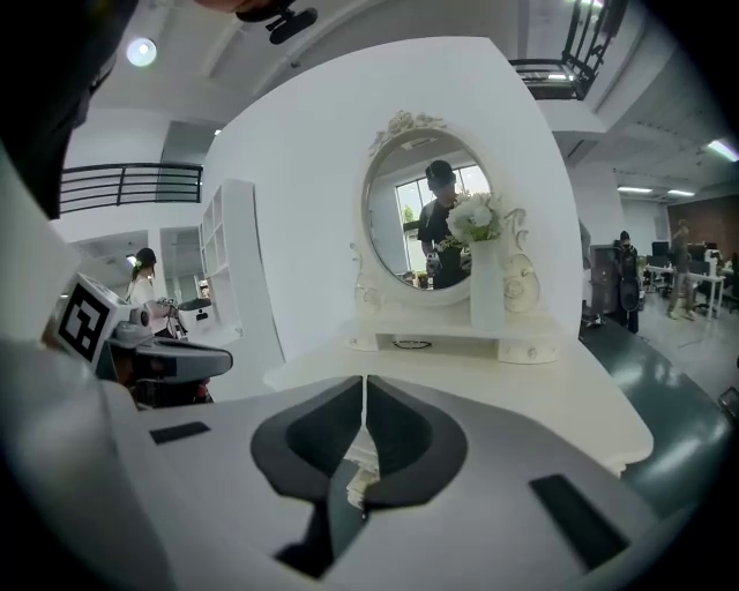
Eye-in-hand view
Question: closer to camera: the point at (241, 299) or the point at (405, 359)?
Answer: Looks like the point at (405, 359).

Question: The point at (299, 241) is how far from the point at (405, 359)? Answer in mm.
Answer: About 719 millimeters, straight-line.

Question: Quick one: depth of the point at (219, 188)? Answer in mm.
Answer: It's 888 millimeters away.

Question: The point at (359, 312) closer than 300 millimeters to the lens? Yes or no?
Answer: No.

Question: depth from camera for the point at (310, 282)
Answer in mm.
Answer: Maybe 825 millimeters.

Question: what is distance of the point at (219, 287) to the camera
Answer in mm.
Answer: The depth is 1349 millimeters.

Question: In this image, is the point at (299, 241) over 1000 millimeters away from the camera? Yes or no?
Answer: No.

